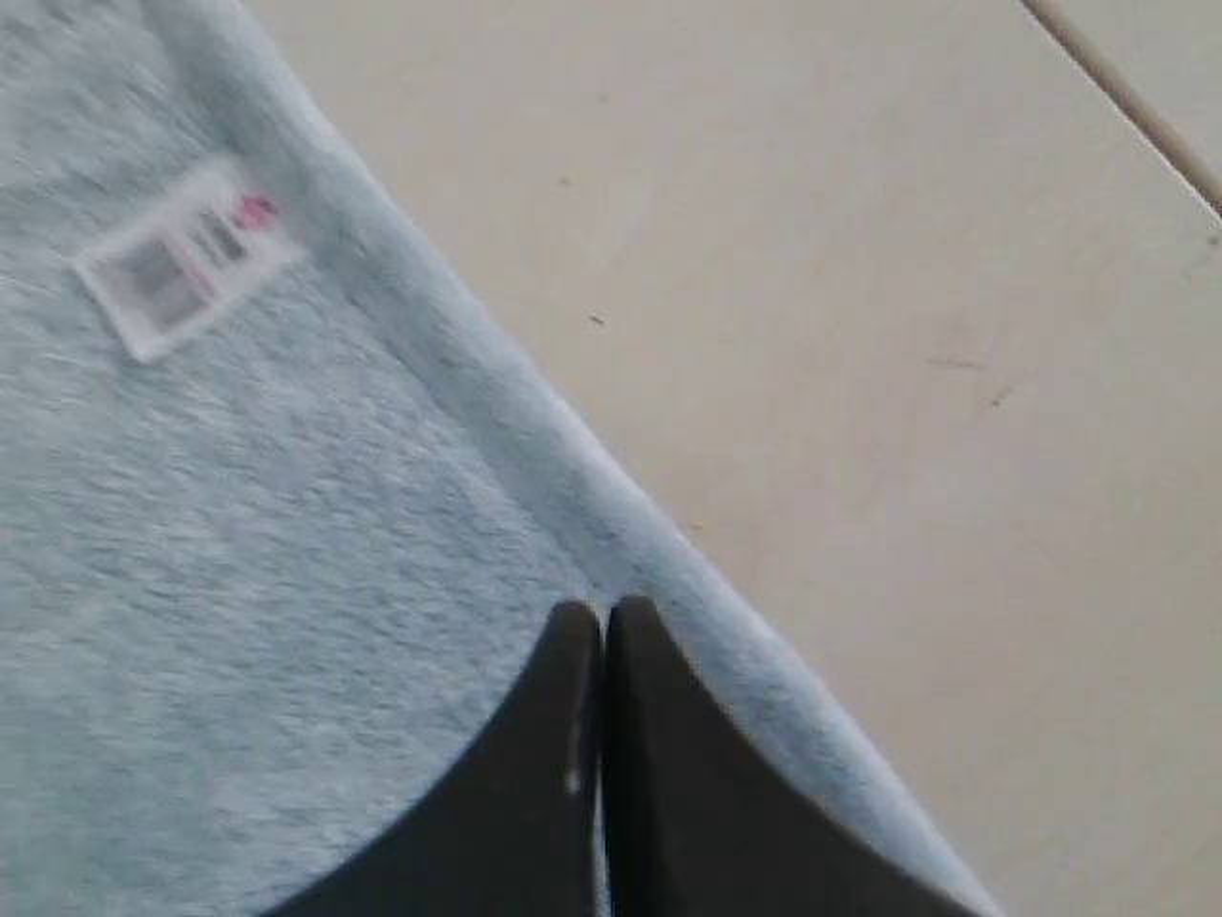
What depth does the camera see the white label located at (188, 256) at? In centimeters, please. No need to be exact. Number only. 25
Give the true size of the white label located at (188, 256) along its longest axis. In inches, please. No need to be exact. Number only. 2
